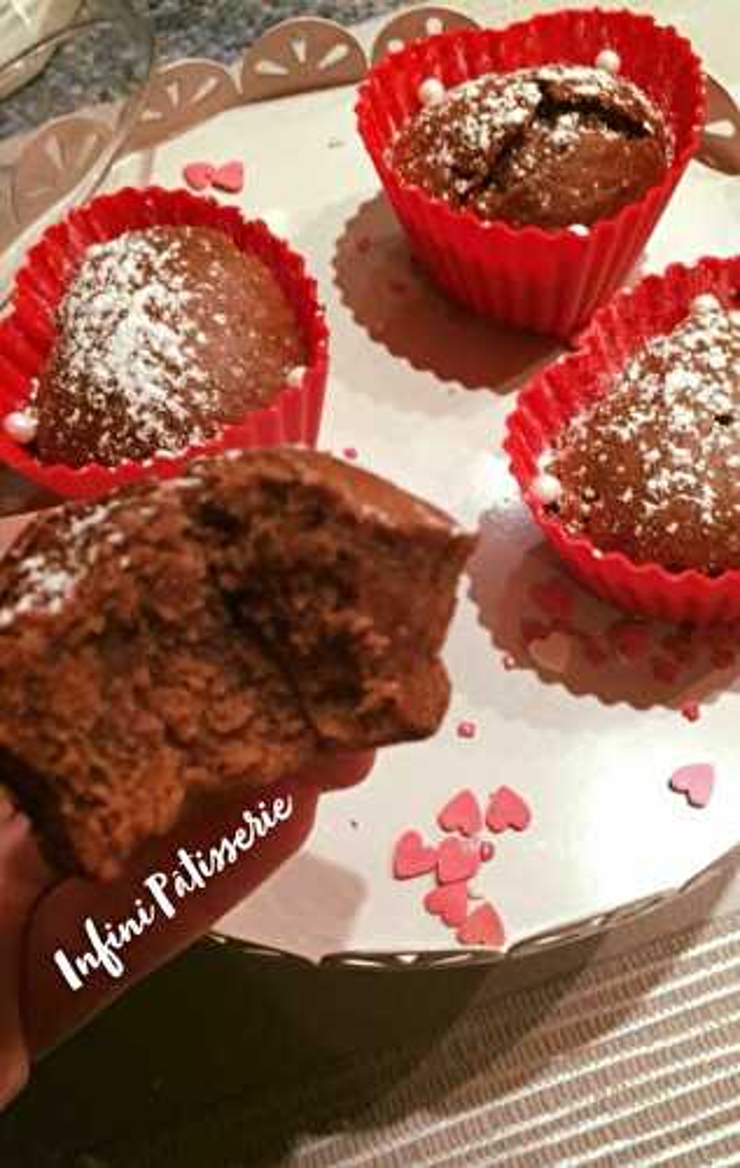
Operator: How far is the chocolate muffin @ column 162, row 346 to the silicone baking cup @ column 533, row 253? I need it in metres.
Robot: A string stretched from the chocolate muffin @ column 162, row 346 to the silicone baking cup @ column 533, row 253 would measure 0.076 m.
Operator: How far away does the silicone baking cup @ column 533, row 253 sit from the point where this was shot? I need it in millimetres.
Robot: The depth of the silicone baking cup @ column 533, row 253 is 396 mm.
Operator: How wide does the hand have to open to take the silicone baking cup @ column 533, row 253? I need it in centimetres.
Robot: For the silicone baking cup @ column 533, row 253, the width is 6.6 cm.
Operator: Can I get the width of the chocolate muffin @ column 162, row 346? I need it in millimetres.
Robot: In reality, the chocolate muffin @ column 162, row 346 is 53 mm wide.
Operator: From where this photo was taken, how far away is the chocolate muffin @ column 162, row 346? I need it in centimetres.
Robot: Measured from the camera, the chocolate muffin @ column 162, row 346 is 37.6 cm away.
